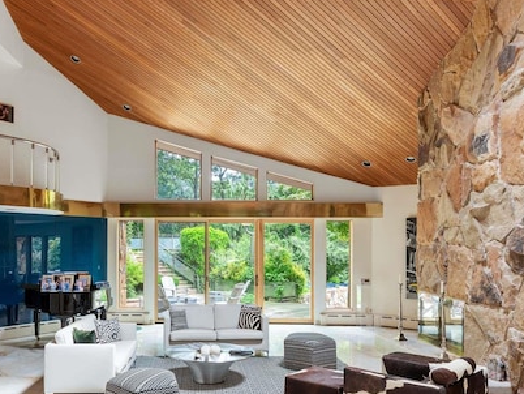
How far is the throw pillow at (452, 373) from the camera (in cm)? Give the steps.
Opposite edges: (428, 376), (476, 366)
Physical size: about 39.5 cm
Size in pixels = sqrt((476 - 428)^2 + (376 - 366)^2) = 49 px
Focal length: about 480 px
Distance = focal length * physical size / size in pixels = 480 * 39.5 / 49 = 386.9 cm
